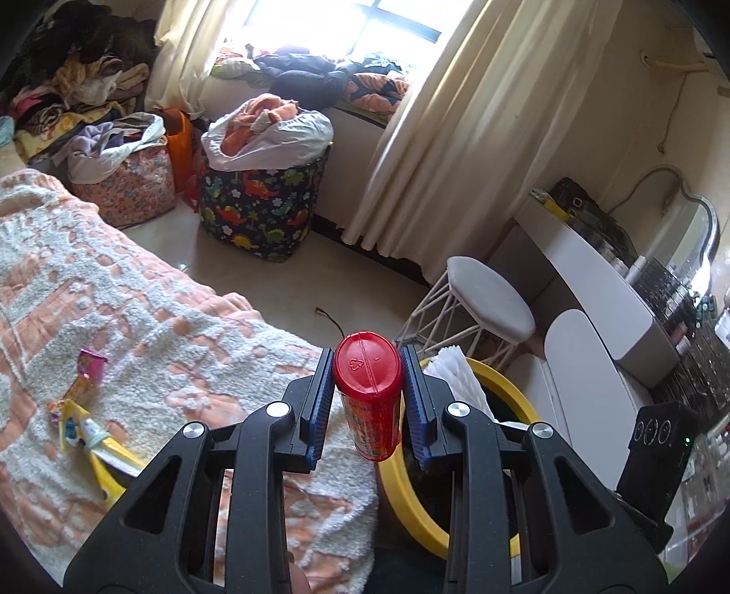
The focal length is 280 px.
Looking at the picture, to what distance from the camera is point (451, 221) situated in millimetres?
1188

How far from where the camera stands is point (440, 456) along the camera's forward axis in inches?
2.53

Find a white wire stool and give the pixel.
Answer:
[483, 306]

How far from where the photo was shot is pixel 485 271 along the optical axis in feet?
2.84

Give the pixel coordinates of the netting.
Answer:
(453,374)

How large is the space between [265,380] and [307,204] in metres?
0.94

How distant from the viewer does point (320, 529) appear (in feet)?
0.52

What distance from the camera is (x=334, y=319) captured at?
1.05 metres

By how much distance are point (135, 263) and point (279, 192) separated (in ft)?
2.39

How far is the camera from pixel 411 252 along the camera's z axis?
1334 mm

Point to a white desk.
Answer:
[607,297]

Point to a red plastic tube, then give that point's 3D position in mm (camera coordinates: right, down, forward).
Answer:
(368, 392), at (2, 37, 97)

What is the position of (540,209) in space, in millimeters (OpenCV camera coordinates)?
(725, -335, 958)

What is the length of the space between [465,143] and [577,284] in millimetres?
713

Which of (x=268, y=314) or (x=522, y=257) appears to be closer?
(x=268, y=314)

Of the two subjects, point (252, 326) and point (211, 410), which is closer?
point (211, 410)

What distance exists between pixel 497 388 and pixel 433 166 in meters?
0.95

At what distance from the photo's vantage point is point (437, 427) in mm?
74

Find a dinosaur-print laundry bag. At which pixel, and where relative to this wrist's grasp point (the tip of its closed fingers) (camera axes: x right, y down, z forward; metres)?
(259,201), offset (-0.370, -0.351, 0.780)

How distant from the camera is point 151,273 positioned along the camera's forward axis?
0.834 feet

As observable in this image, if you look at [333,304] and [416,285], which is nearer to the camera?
[333,304]

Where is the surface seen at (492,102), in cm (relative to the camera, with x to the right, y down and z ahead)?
(52.2, -77.2, 87.3)

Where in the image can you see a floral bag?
(122, 182)
